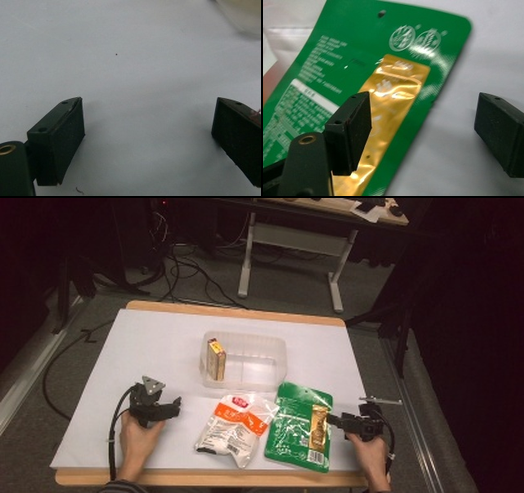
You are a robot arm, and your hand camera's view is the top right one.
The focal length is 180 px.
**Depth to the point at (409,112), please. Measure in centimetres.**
The depth is 11.9 cm.

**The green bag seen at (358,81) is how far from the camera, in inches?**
Approximately 5.7 in.

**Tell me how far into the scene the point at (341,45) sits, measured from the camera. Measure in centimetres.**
Roughly 17.0 cm.

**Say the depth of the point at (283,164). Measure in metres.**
It's 0.066 m away.

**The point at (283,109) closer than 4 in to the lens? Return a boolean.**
false

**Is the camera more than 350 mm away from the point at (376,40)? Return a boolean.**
false

